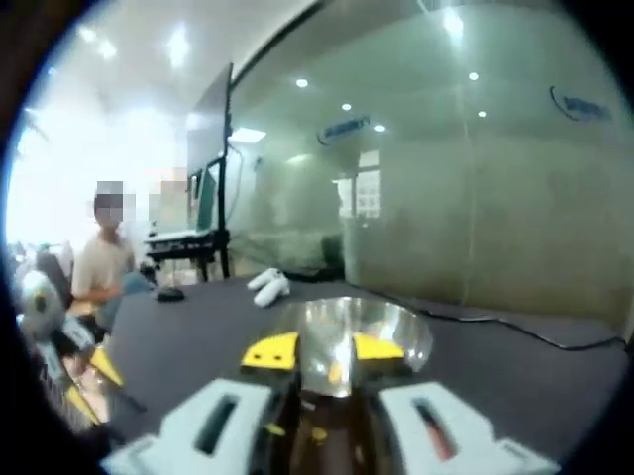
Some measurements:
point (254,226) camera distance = 1.185 metres
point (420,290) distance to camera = 0.533 metres
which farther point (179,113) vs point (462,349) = Point (179,113)
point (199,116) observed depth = 0.697 metres
